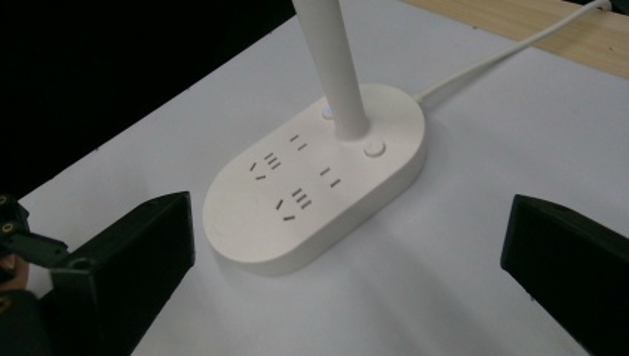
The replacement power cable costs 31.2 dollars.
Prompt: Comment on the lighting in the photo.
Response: The lighting is rather dim, with soft shadows on the pale surface and very dark areas at the edges.

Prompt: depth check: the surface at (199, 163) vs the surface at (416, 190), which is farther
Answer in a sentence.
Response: The surface at (199, 163) is more distant.

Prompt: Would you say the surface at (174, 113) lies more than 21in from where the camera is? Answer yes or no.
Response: No

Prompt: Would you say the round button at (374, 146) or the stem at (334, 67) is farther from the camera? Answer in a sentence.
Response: The round button is the farther one.

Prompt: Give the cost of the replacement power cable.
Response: 31.2 dollars

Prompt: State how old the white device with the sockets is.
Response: Can't tell from the photo.

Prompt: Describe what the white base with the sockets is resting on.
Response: The white base is resting on a flat, pale surface.

